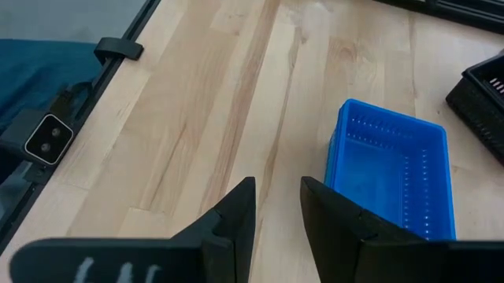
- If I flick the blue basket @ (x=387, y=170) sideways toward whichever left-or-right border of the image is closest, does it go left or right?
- Right.
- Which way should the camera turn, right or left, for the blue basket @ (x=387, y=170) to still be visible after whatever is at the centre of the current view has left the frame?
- Right.
